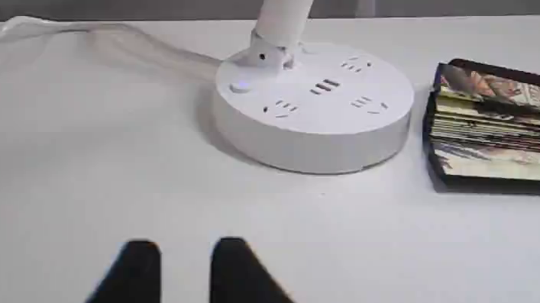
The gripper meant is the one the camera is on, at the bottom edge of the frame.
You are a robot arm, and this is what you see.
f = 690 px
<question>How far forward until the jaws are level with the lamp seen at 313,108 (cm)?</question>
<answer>33.4</answer>
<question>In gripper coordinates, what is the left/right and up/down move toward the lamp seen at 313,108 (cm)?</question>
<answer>right by 9.4; down by 8.0</answer>
